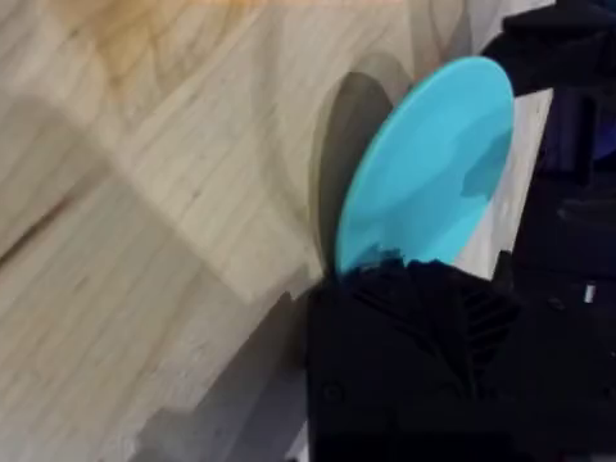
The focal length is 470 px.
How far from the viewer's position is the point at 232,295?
13.1cm

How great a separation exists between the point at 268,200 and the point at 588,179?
1393 mm

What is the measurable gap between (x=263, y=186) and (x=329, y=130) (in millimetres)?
43

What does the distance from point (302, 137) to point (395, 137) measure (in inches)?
1.44

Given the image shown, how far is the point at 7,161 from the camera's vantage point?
77mm

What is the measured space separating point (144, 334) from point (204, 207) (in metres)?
0.034

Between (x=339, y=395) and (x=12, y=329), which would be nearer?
(x=12, y=329)

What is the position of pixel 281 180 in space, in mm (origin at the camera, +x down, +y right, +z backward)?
(-16, -8, -145)

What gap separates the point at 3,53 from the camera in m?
0.074

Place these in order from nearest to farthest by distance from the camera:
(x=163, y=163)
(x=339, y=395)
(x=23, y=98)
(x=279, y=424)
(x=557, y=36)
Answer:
(x=23, y=98) < (x=163, y=163) < (x=339, y=395) < (x=279, y=424) < (x=557, y=36)

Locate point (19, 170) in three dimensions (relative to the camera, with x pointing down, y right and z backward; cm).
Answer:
(-1.0, -4.9, -7.8)

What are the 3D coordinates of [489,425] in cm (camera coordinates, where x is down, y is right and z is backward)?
(4.4, 4.1, -10.6)

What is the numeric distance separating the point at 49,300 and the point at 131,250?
20 mm

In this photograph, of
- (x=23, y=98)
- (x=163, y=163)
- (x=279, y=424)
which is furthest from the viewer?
(x=279, y=424)

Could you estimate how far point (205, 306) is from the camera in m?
0.122

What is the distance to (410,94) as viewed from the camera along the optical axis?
16.5 cm

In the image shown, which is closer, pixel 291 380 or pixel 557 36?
pixel 291 380

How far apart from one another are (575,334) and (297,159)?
103mm

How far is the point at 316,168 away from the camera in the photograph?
162mm

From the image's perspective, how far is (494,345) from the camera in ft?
0.466

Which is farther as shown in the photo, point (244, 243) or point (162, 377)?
point (244, 243)

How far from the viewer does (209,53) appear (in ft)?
0.372

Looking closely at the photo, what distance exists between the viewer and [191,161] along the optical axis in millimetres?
112
